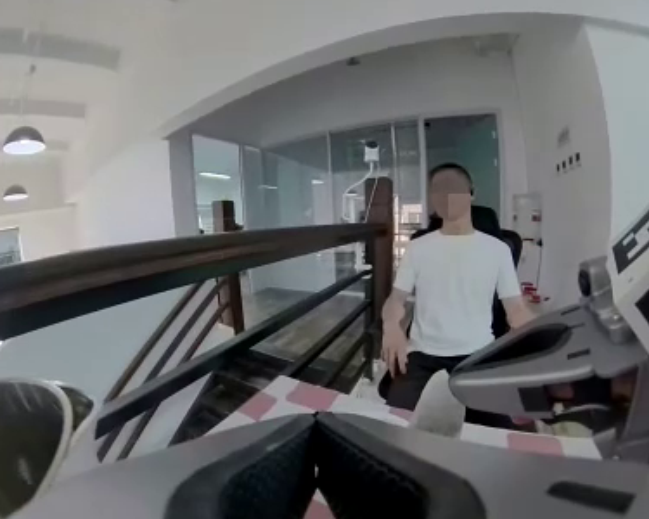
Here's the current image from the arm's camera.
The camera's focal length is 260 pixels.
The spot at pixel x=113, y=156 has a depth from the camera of 3.08 meters.
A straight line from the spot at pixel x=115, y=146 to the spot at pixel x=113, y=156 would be 0.25 meters long.
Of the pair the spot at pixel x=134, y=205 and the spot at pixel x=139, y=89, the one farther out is the spot at pixel x=134, y=205.
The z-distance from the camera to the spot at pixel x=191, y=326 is 1.90 meters.
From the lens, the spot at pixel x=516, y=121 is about 2.37 meters away.
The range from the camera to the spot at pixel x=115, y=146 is 2.92 meters.
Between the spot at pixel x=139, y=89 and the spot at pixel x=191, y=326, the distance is 2.88 meters.
